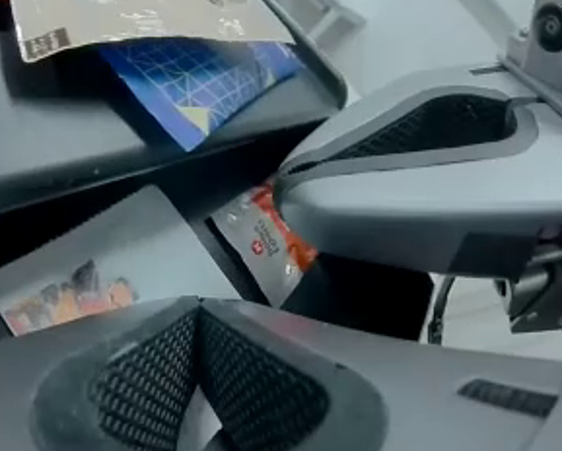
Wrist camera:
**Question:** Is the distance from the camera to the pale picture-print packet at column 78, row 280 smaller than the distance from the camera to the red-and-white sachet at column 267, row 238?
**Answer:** Yes.

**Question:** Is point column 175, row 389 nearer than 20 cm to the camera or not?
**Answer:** Yes.

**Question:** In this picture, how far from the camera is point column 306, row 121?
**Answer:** 13.0 cm.

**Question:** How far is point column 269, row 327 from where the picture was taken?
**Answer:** 9.3 cm.

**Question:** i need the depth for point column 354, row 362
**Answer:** 7.6 cm.

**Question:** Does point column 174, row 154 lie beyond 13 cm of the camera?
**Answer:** No.

